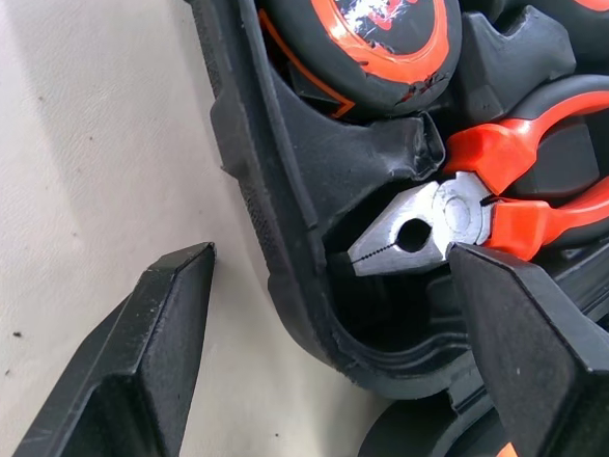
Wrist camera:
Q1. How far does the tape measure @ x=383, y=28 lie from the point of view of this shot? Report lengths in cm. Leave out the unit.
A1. 9

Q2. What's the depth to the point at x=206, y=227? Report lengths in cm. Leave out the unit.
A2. 11

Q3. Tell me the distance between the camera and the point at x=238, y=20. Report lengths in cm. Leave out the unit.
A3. 8

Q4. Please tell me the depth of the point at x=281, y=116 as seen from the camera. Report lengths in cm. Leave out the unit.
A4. 8

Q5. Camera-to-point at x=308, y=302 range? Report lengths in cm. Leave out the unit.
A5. 9

